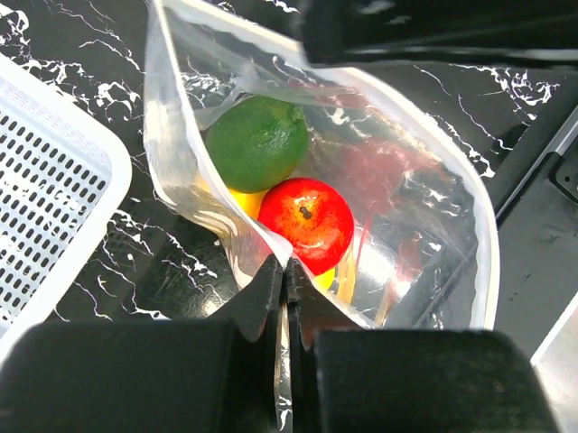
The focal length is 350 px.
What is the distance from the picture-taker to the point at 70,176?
13.87 inches

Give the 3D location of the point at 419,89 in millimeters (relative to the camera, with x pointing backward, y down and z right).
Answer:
(-390, -145, 144)

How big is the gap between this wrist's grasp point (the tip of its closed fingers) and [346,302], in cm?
24.4

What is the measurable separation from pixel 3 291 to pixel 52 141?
0.16 m

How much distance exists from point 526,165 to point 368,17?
422 mm

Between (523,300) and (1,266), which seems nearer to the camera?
(1,266)

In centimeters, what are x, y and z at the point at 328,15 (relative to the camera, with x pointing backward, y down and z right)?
(-7.1, -4.2, 0.8)

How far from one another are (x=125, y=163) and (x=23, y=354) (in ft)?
0.84

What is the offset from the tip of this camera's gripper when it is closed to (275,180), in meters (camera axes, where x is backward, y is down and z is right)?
(-0.103, -0.047, -0.009)

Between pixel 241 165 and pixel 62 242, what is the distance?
0.23 meters

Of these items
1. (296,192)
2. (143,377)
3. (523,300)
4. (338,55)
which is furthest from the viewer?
(523,300)

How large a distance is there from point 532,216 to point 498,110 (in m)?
0.13

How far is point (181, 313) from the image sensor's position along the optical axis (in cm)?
36.5

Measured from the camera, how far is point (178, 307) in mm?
365

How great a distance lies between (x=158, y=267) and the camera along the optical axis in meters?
0.36

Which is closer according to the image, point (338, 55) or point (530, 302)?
point (338, 55)

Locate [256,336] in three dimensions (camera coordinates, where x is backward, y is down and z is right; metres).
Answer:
(-0.065, 0.022, -0.006)

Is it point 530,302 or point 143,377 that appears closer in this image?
point 143,377

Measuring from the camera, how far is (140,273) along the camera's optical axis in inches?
14.26

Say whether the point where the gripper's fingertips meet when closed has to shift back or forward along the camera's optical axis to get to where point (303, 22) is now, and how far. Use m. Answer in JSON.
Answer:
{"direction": "back", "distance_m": 0.075}

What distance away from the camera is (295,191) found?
0.822 ft

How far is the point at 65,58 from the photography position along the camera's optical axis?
36.0cm

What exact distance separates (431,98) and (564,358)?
333mm

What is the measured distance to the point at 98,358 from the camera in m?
0.03

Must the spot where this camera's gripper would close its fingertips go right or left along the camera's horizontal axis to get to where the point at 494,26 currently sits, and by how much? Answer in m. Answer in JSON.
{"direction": "right", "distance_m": 0.037}

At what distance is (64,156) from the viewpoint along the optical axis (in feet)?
1.16

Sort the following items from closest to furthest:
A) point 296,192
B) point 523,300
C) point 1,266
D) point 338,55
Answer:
point 338,55, point 296,192, point 1,266, point 523,300
